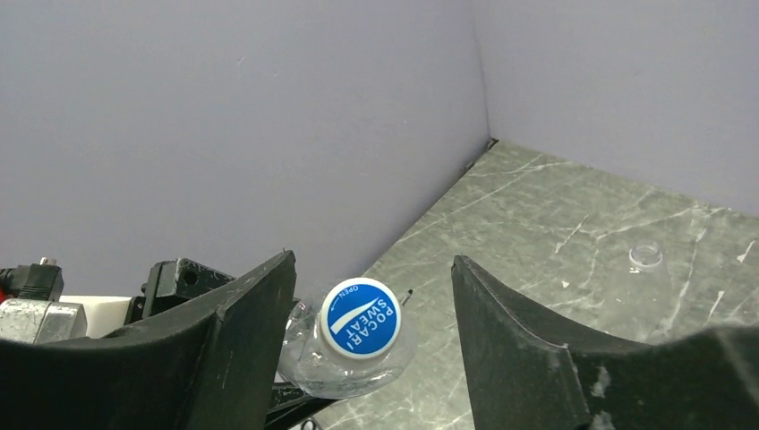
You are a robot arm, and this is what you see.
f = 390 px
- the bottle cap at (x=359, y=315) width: 2.8cm
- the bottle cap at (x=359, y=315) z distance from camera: 13.7cm
